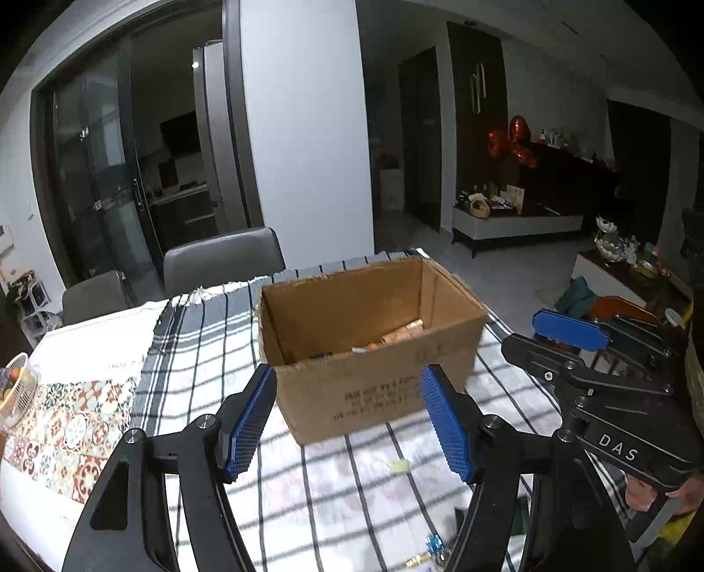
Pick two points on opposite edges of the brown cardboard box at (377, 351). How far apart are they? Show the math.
Real span ≈ 20.0 cm
Opposite edges: (357, 269), (395, 418)
Apparent span = √((395 - 357)² + (418 - 269)²) = 154 px
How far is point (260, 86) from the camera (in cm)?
95.1
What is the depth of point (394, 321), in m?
0.421
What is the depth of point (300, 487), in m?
0.255
